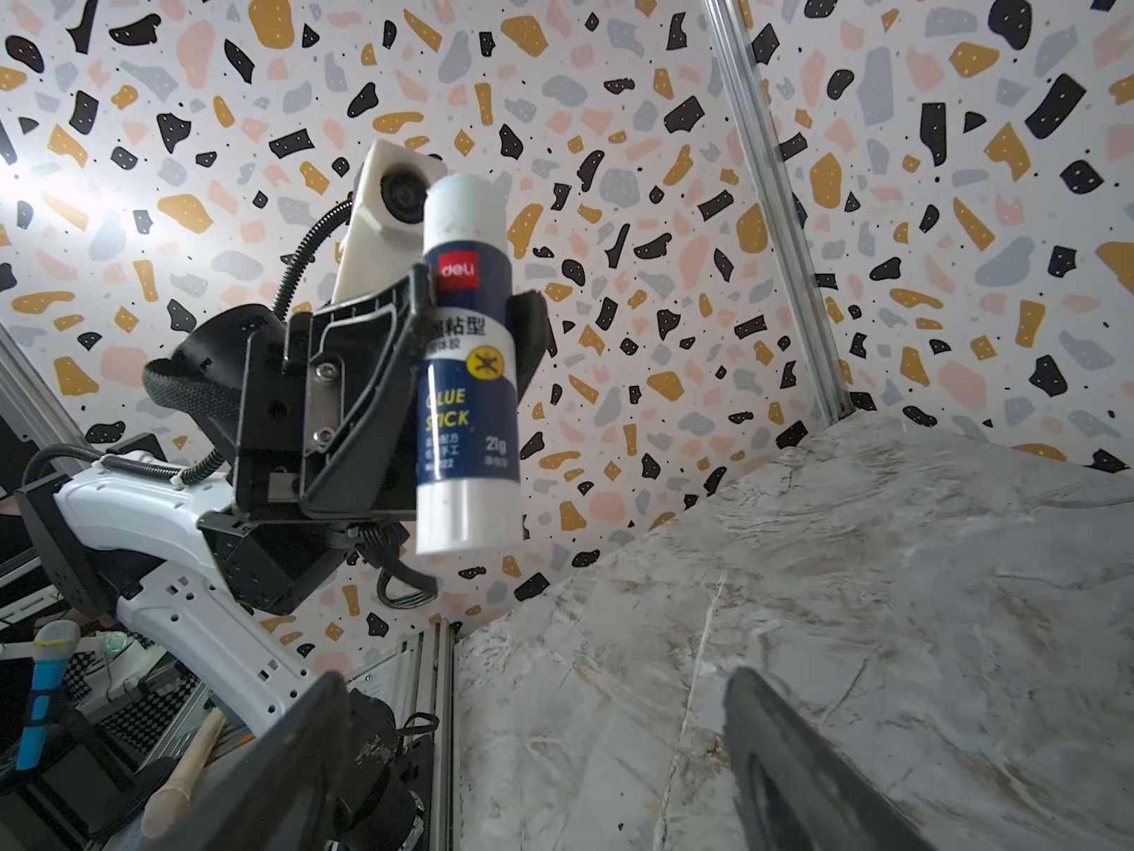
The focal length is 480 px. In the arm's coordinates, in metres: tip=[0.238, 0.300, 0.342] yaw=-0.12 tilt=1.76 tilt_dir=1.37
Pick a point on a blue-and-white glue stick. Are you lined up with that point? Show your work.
Blue-and-white glue stick: at (468, 367)
Spot straight below the gripper: below the image
Offset right in the image: about 0.008 m
Offset up in the image: about 0.034 m
Image right, in the arm's axes = (cos(yaw), sin(yaw)) = (cos(-0.12), sin(-0.12)) = (0.993, -0.120)
Image up, in the arm's axes = (-sin(yaw), cos(yaw)) = (0.120, 0.993)
Move = offset right * image right + offset up * image up = 0.008 * (0.993, -0.120) + 0.034 * (0.120, 0.993) = (0.012, 0.033) m
New position = tip + move = (0.238, 0.300) + (0.012, 0.033) = (0.250, 0.333) m
Distance to move = sqrt(0.012^2 + 0.033^2) = 0.035 m
Lined up (within 0.02 m)? 0.035 >= 0.02, so no
